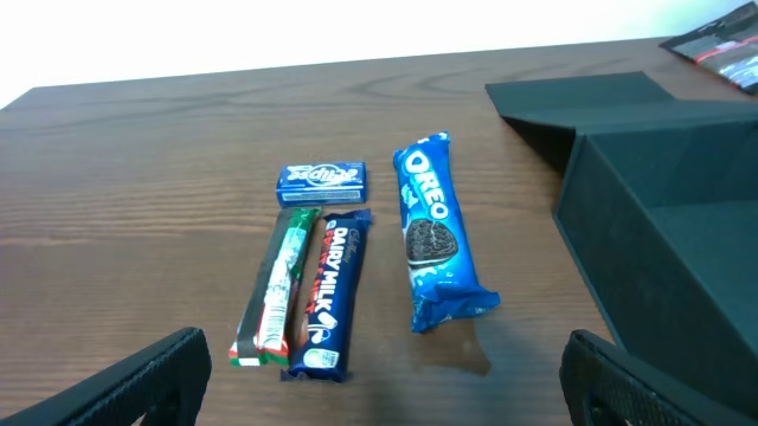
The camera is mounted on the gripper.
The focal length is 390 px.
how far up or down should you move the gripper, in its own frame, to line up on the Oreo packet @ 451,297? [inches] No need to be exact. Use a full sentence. The TCP, moving up or down in the gripper frame to center on the Oreo packet @ 451,297, needs to go 3 inches down.
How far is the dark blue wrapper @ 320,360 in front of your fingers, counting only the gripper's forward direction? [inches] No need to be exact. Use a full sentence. Along the tool axis, the dark blue wrapper @ 320,360 sits beyond the tool tip by 4 inches.
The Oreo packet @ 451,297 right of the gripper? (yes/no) Yes.
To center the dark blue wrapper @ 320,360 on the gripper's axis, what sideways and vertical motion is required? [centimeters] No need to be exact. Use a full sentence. In the gripper's frame, pointing the fingers straight at the dark blue wrapper @ 320,360 calls for a shift of 4 centimeters to the left and 10 centimeters down.
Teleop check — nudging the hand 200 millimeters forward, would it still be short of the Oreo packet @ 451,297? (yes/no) No.
